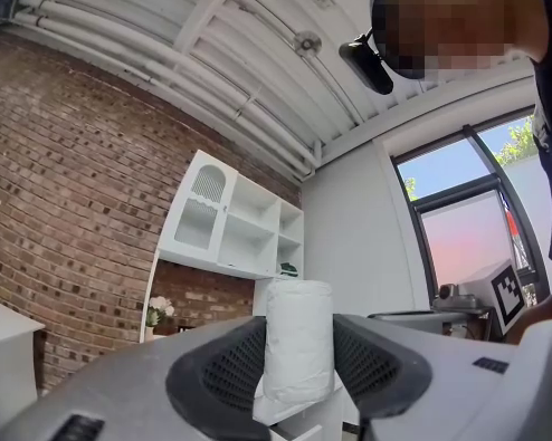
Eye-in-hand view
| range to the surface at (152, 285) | 3.0 feet |
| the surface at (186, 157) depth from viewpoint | 4.5 feet |
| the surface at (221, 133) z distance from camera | 5.6 feet |
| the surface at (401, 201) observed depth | 4.0 feet |
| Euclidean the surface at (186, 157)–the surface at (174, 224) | 2.7 feet |
